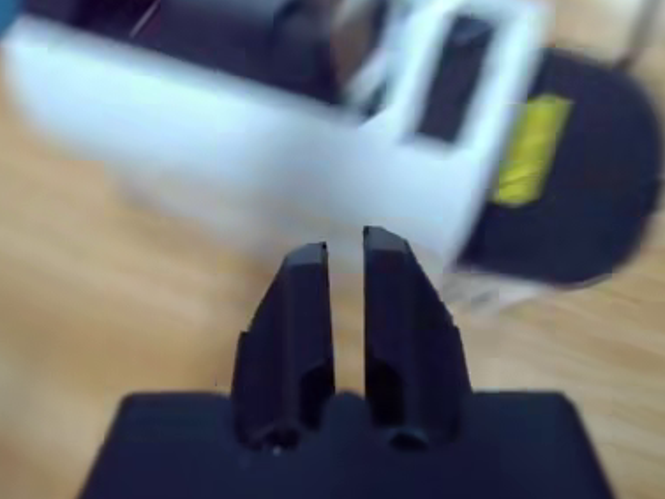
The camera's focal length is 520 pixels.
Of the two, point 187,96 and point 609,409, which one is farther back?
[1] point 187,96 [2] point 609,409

2

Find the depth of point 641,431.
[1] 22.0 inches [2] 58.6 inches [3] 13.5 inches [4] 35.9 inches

3

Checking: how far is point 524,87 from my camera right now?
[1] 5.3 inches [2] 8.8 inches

2

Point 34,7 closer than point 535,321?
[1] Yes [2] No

1

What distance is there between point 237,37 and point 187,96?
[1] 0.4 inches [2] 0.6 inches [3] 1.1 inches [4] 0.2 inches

3

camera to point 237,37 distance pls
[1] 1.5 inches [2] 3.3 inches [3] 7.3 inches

3

